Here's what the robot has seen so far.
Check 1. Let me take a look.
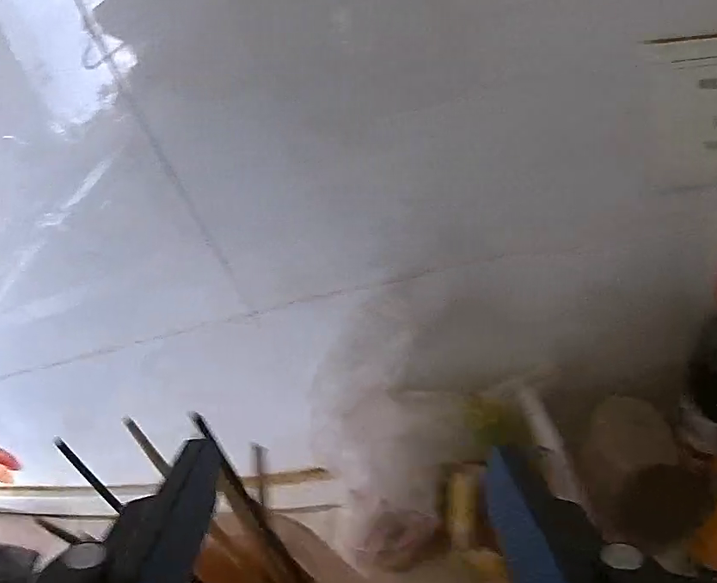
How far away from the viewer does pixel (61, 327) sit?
36.7 cm.
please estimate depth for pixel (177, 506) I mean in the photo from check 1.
8.5 cm.
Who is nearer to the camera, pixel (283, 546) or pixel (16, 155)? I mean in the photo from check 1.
Pixel (283, 546).
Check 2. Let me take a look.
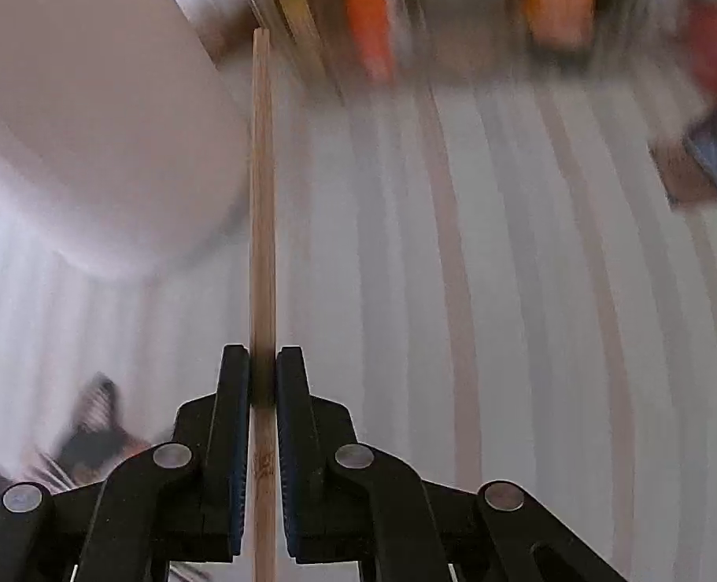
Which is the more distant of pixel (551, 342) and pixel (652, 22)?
Pixel (652, 22).
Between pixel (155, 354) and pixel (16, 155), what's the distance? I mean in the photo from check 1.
17.9 cm.
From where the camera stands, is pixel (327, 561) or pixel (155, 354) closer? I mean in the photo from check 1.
Pixel (327, 561).
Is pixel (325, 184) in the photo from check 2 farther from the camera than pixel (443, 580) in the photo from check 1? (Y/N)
N.
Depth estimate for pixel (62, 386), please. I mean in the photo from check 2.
24.6 cm.
